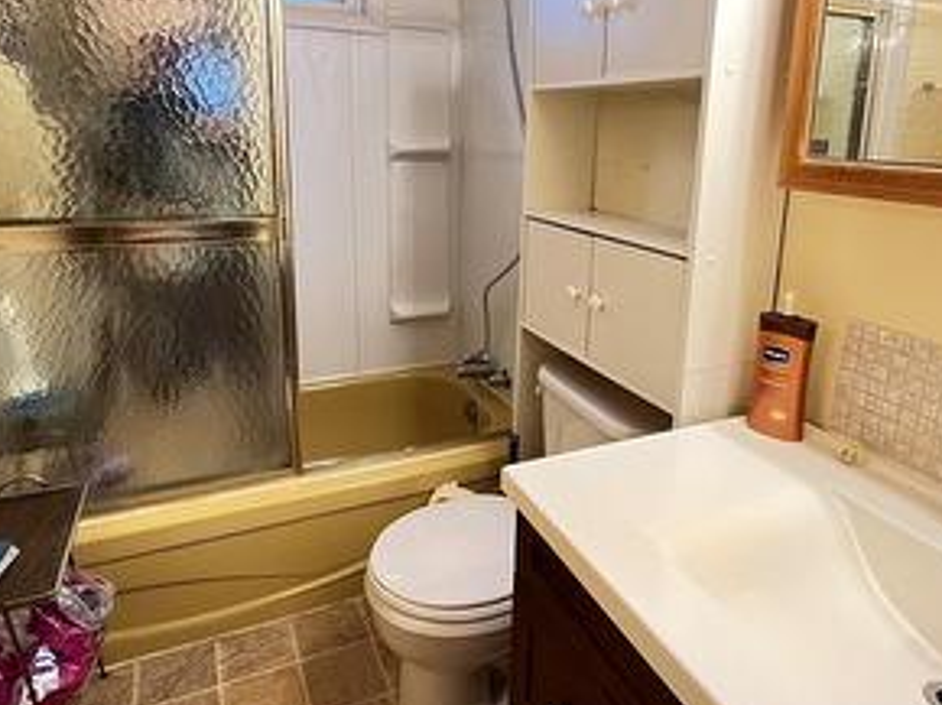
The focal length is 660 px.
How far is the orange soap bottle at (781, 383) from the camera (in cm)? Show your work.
Endpoints: (788, 311), (772, 438)
True size ≈ 22.3 cm
Apparent size = √((788 - 772)² + (438 - 311)²) = 128 px
Depth = focal length · true size / apparent size = 660 · 22.3 / 128 = 115.0 cm
